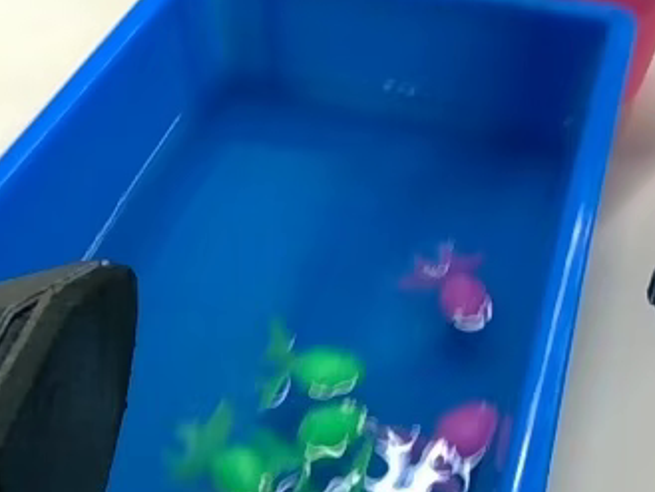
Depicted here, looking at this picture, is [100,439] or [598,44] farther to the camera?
[598,44]

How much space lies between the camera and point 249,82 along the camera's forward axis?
38.1 cm

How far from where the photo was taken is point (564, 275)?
225 mm

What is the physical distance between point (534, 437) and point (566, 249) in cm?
6.3

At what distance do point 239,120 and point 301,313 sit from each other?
0.12 meters

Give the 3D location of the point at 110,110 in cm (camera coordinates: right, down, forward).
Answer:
(-8.2, -5.1, 30.6)

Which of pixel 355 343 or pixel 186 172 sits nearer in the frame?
pixel 355 343

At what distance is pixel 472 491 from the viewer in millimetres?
234

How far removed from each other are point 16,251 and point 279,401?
102 millimetres

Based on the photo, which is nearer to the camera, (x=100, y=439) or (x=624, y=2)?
(x=100, y=439)

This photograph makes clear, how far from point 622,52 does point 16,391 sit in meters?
0.29

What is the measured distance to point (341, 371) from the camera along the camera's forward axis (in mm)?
261

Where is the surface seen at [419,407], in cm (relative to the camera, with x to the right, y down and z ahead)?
(3.1, 5.4, 25.6)

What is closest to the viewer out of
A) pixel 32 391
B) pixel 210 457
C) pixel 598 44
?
pixel 32 391

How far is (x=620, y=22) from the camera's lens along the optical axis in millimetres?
312

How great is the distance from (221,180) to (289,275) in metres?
0.07

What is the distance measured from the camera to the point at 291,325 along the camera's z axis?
287 mm

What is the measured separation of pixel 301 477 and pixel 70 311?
178 mm

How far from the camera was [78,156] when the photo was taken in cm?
29.2

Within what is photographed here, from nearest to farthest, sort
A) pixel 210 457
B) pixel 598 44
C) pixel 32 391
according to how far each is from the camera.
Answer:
pixel 32 391, pixel 210 457, pixel 598 44

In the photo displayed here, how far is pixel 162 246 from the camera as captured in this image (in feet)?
1.06

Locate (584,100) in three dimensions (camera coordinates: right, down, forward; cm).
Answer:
(10.7, -6.0, 32.7)

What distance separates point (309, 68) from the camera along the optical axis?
0.38 meters
